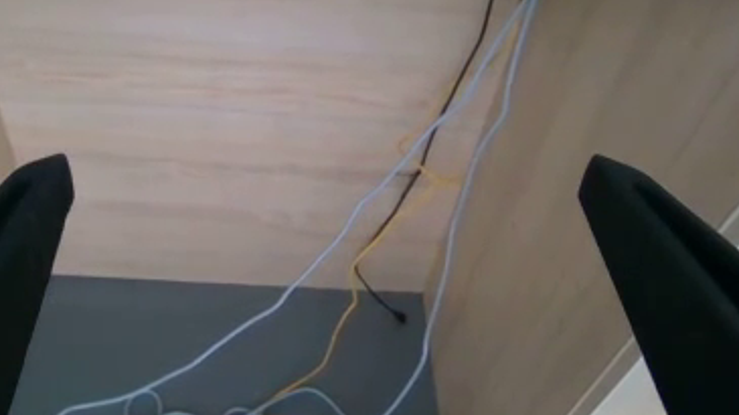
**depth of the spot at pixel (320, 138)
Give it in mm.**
It's 1091 mm away.

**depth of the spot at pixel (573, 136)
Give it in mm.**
It's 807 mm away.

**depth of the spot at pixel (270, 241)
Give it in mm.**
It's 1261 mm away.

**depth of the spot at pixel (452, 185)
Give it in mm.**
It's 1178 mm away.

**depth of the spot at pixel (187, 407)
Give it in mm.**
It's 1166 mm away.

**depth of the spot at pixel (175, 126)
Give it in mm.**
It's 1051 mm away.

